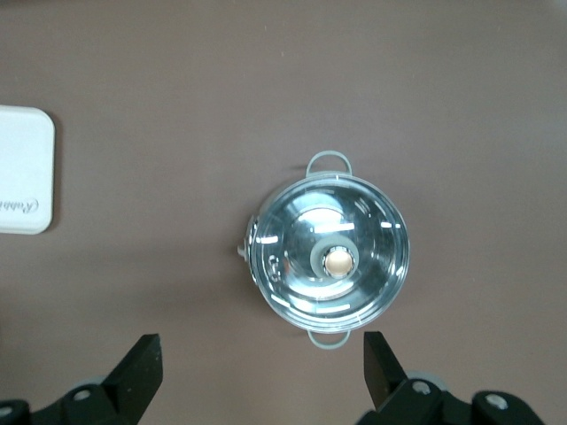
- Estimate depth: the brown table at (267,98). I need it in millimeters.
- It's 620 millimeters away.
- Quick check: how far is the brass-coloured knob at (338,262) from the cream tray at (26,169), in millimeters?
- It's about 568 millimeters.
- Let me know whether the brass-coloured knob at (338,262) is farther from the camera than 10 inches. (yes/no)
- yes
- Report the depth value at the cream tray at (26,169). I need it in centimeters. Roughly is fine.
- 60 centimeters from the camera.
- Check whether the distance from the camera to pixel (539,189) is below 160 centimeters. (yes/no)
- yes
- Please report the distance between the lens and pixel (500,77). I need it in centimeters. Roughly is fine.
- Roughly 64 centimeters.
